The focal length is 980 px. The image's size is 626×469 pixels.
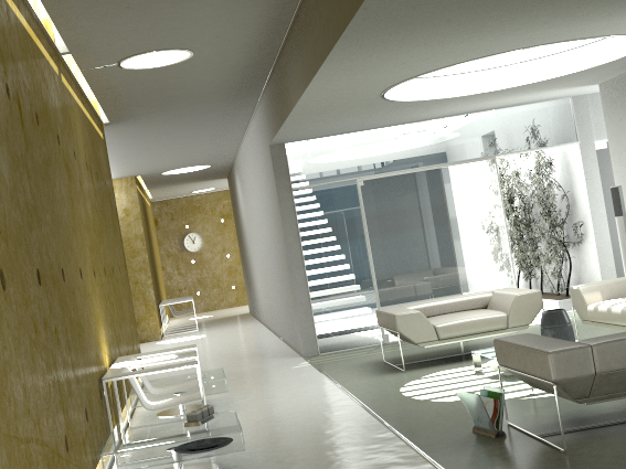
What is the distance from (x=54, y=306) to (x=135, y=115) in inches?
265

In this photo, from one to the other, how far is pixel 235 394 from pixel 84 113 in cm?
324

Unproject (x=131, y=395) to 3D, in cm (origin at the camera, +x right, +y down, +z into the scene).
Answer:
(-169, 150, 899)

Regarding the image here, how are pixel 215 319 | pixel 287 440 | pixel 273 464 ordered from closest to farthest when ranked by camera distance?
pixel 273 464 → pixel 287 440 → pixel 215 319

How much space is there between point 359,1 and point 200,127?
8.43 meters

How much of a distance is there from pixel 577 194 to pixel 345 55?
6754mm

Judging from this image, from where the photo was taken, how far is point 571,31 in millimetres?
7947

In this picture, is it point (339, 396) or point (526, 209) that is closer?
point (339, 396)

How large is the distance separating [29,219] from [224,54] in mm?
4576

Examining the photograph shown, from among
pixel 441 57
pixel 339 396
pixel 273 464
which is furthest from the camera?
pixel 339 396

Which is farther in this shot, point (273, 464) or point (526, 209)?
point (526, 209)

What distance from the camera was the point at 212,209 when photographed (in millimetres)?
27252

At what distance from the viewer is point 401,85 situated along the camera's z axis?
1029 centimetres

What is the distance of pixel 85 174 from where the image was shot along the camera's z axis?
8752 millimetres

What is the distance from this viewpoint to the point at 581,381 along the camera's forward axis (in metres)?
5.63

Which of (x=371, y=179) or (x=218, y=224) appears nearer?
(x=371, y=179)

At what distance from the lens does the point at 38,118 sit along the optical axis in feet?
20.2

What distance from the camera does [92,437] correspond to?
6.16 m

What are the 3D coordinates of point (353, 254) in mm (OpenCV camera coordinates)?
(507, 253, 12425)

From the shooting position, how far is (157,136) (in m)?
14.1

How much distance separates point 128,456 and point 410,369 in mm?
4020

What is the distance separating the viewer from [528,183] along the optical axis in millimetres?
14096

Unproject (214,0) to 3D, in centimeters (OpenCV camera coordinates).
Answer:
(-74, -175, 732)
